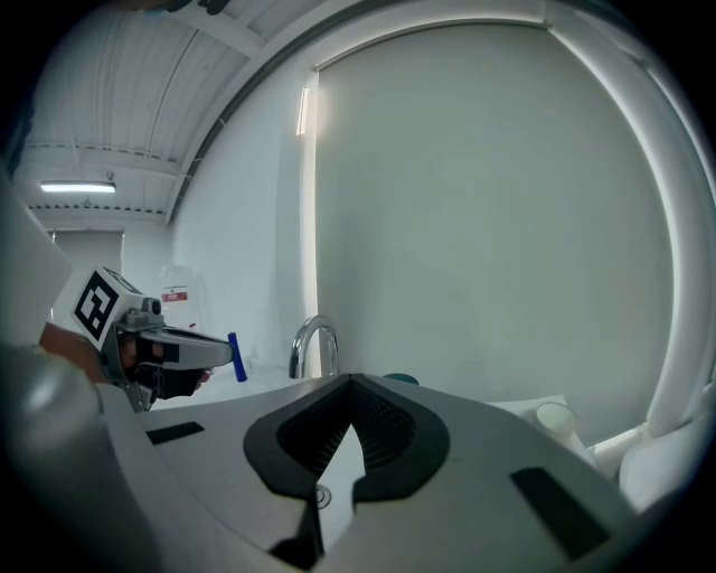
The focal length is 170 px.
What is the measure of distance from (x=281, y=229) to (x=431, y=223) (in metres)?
0.472

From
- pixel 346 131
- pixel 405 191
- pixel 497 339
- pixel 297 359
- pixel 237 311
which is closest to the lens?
pixel 297 359

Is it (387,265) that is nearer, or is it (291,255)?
(387,265)

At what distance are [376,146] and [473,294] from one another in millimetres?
554

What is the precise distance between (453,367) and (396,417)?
460 mm

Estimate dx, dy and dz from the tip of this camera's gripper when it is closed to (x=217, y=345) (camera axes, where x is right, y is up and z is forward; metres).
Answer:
(-0.157, -0.014, 0.054)

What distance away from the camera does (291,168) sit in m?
0.540

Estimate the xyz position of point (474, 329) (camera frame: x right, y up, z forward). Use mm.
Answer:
(306, -105, 376)

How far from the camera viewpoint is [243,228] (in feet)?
2.081

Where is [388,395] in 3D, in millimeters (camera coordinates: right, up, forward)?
(14, -46, 65)

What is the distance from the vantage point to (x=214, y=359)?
0.155 meters

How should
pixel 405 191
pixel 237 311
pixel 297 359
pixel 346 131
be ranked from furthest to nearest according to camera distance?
pixel 237 311 > pixel 346 131 > pixel 405 191 > pixel 297 359

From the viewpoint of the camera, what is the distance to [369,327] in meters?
0.514

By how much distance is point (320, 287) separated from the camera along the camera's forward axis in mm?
600

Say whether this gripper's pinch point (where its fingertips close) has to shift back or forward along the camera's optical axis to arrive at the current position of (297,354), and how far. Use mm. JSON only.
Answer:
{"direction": "forward", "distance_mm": 119}

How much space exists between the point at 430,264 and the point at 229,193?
3.430 ft

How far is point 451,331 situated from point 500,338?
132 millimetres

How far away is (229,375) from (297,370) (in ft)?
1.813

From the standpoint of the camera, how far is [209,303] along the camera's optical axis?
2.830 feet

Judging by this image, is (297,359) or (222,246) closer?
(297,359)

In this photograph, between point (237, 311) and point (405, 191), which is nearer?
point (405, 191)

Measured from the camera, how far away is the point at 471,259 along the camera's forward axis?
0.373 meters

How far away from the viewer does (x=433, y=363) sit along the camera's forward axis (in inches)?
16.85

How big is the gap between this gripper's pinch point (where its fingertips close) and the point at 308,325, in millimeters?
168

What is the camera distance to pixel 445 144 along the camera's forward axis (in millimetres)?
367

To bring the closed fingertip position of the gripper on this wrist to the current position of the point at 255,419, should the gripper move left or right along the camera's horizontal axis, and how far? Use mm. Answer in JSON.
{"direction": "left", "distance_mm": 28}

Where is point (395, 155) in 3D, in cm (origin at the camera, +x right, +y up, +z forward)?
(12.3, 42.0, 44.1)
